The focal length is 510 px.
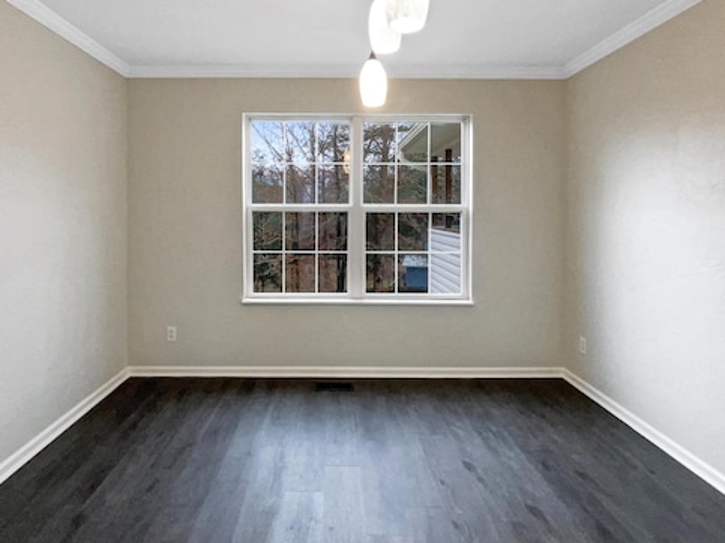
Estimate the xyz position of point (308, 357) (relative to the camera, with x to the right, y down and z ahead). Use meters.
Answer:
(-0.45, 0.70, 4.09)

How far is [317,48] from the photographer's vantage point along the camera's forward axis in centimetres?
346

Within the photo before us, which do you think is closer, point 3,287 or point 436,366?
point 3,287

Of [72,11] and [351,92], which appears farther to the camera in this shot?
[351,92]

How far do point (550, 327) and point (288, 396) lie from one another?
2159 millimetres

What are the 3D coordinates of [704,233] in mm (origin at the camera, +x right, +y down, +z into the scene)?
(1734, -194, 2672)

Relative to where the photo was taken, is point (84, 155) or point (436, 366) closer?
point (84, 155)

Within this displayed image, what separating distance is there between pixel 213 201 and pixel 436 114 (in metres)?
1.89

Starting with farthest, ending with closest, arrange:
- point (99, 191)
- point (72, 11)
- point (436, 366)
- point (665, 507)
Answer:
point (436, 366), point (99, 191), point (72, 11), point (665, 507)

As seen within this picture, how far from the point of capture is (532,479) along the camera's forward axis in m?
2.58

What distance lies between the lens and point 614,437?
10.2ft

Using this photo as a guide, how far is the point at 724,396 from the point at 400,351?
7.02 ft

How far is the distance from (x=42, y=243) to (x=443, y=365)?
9.73ft

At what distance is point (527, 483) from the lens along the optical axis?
8.33 feet

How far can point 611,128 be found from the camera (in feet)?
11.4

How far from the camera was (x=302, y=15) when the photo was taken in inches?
114

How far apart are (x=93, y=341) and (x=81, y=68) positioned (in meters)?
1.83

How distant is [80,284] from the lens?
3250mm

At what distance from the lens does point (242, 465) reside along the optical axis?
104 inches

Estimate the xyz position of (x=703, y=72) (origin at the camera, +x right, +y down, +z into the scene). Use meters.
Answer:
(1.71, -1.00, 2.65)

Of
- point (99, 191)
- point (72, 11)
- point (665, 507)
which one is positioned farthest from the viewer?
point (99, 191)

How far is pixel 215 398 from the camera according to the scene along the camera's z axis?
141 inches

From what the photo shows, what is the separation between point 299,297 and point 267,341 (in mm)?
435
